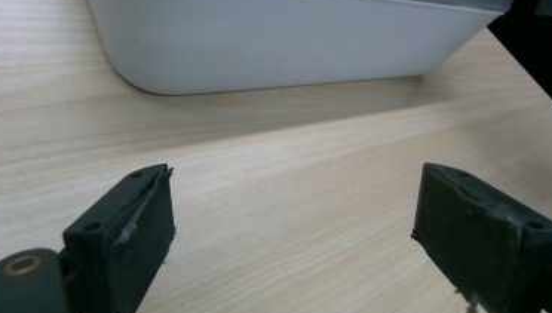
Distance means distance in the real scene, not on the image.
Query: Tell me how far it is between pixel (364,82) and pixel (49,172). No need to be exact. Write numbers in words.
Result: Two hundred forty-five millimetres
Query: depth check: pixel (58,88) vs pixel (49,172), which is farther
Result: Pixel (58,88)
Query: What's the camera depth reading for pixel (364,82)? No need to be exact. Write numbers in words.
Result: Two hundred eighty-nine millimetres
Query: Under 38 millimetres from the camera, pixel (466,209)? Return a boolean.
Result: False
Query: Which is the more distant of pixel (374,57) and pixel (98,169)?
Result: Pixel (374,57)
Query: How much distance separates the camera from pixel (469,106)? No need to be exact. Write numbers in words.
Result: Three hundred fifty-three millimetres
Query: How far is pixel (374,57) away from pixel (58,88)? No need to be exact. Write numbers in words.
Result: Two hundred five millimetres
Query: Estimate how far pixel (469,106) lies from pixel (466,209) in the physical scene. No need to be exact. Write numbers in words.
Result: Three hundred thirty millimetres
